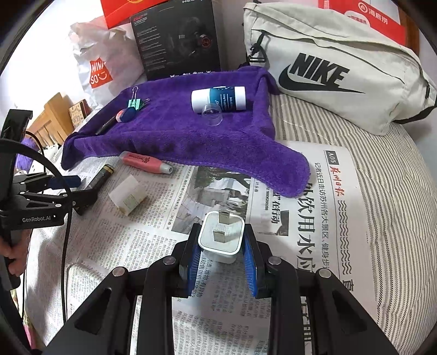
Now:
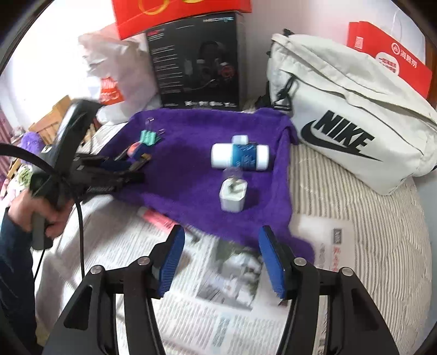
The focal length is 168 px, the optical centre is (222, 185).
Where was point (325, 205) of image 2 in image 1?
[312, 135]
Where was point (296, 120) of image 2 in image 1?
[272, 71]
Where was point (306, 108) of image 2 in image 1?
[280, 56]
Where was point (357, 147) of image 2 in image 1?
[335, 82]
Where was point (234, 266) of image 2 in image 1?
[216, 191]
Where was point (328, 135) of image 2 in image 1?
[305, 76]
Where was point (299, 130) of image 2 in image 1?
[277, 79]
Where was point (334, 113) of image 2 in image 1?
[306, 54]
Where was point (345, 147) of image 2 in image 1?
[324, 85]
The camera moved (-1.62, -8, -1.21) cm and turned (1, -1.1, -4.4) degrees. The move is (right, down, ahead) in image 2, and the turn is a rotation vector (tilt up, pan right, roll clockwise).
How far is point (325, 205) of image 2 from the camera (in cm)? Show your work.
Same point in image 1: (312, 135)
Lens distortion: too large to triangulate
Estimated depth ~ 20.0 cm
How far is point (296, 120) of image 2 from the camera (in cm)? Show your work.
Same point in image 1: (272, 71)
Lens distortion: too large to triangulate
Estimated depth ~ 24.4 cm
